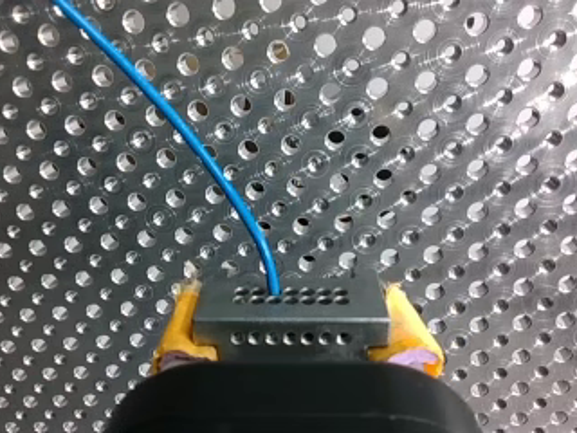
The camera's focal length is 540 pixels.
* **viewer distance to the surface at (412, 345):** 11 cm
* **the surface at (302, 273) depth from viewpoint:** 27 cm
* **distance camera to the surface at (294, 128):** 24 cm
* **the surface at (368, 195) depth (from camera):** 25 cm
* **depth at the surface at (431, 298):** 27 cm
